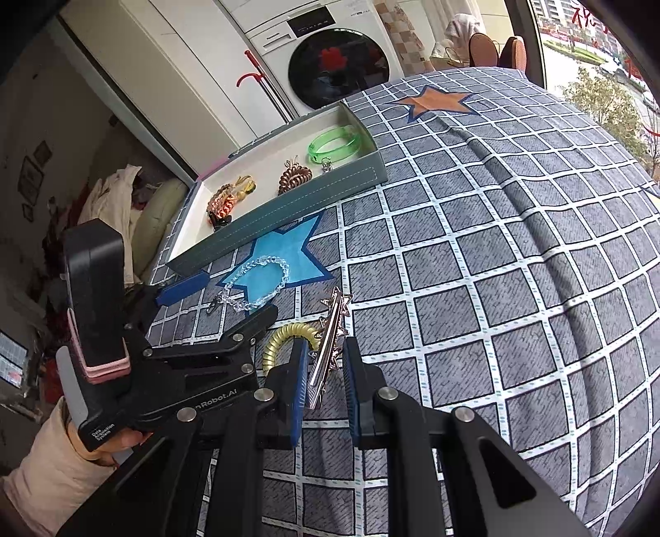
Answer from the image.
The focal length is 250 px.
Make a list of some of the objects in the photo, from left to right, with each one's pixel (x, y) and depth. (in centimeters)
- shallow rectangular box: [195, 245], 26.7 cm
- clear bead bracelet: [223, 296], 24.2 cm
- brown coil hair tie: [295, 174], 29.1 cm
- green bracelet: [349, 133], 30.1 cm

